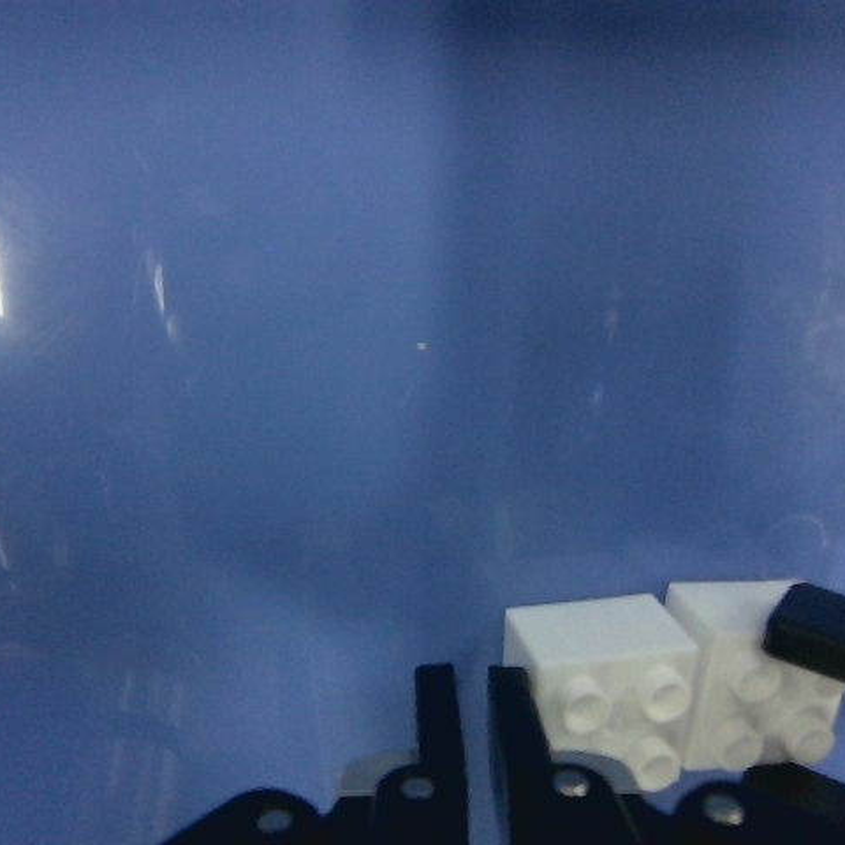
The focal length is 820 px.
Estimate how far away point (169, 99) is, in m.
0.121
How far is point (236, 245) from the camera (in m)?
0.130
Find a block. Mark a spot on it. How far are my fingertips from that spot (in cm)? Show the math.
Where the fingertips would meet: at (471, 718), depth ≈ 16.0 cm
Block: at (608, 661), depth ≈ 14.6 cm
Forward = object depth - fingertip depth = 14.6 - 16.0 = -1.4 cm
Right of the fingertips ≈ 2.3 cm
Down from the fingertips ≈ -1.5 cm
Total distance = √(forward² + right² + down²) = √((-1.4)² + 2.3² + (-1.5)²) = 3.1 cm
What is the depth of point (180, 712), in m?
0.155
